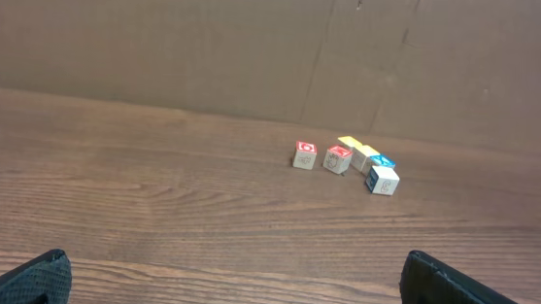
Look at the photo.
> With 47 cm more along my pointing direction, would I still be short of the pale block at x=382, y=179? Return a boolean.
false
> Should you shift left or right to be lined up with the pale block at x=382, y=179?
right
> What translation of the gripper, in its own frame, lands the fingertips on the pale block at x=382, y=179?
20.9 cm right, then 14.8 cm down, then 30.7 cm forward
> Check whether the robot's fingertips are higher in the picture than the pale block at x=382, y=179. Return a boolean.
false
